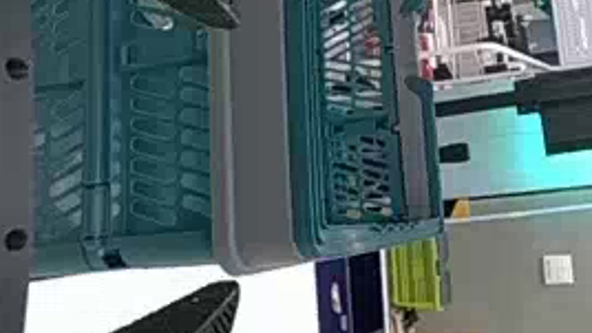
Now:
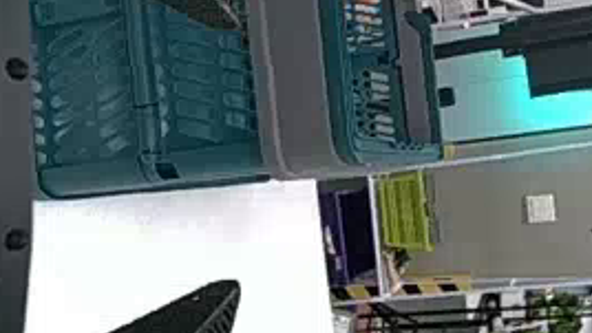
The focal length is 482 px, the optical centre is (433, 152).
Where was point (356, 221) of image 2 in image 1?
[365, 280]
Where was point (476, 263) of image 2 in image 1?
[488, 326]
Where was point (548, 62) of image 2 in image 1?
[565, 120]
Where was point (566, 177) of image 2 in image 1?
[585, 237]
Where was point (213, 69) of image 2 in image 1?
[172, 146]
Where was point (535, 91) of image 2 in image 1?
[551, 149]
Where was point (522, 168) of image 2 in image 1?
[539, 227]
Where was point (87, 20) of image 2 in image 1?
[47, 89]
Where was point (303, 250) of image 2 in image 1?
[294, 322]
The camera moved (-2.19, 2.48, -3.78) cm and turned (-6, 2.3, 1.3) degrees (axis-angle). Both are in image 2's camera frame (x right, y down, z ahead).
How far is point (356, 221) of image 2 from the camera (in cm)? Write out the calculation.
In image 1: (365, 280)
Lens distortion: small
Without the rotation = (365, 280) rotated by (6, -2.3, -1.3) degrees = (349, 230)
Disparity in y = 230 - 221 = 9 px, too small to triangulate
Estimated depth ≈ 215.6 cm
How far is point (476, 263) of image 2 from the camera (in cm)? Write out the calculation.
In image 1: (488, 326)
Lens distortion: small
Without the rotation = (488, 326) rotated by (6, -2.3, -1.3) degrees = (470, 269)
Disparity in x = 470 - 476 = -6 px, too small to triangulate
Estimated depth ≈ 230.8 cm
